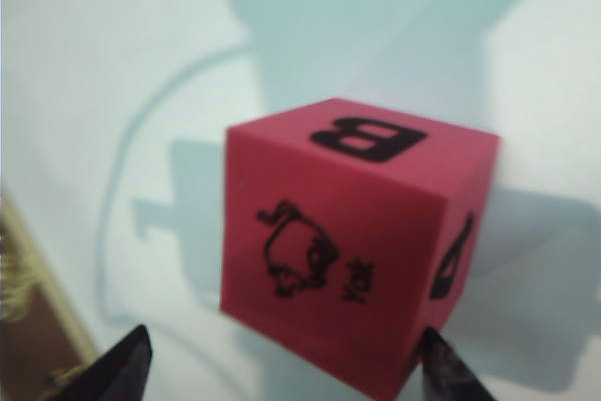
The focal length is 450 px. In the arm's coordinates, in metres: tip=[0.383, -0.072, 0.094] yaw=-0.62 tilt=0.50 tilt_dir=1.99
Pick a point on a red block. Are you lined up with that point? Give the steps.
Red block: pixel (354, 203)
Spot straight below the gripper: (300, 325)
Error right in the picture ≈ 0.013 m
Error up in the picture ≈ 0.032 m
Picture right, in the arm's axes = (cos(yaw), sin(yaw)) = (cos(-0.62), sin(-0.62)) = (0.814, -0.581)
Picture up, in the arm's axes = (-sin(yaw), cos(yaw)) = (0.581, 0.814)
Move = error right × picture right + error up × picture up = 0.013 × (0.814, -0.581) + 0.032 × (0.581, 0.814) = (0.029, 0.018) m
Goal = tip + move = (0.383, -0.072) + (0.029, 0.018) = (0.412, -0.054) m
Distance to move = √(0.029² + 0.018²) = 0.034 m
Lined up (within 0.02 m)? 0.034 ≥ 0.02, so no
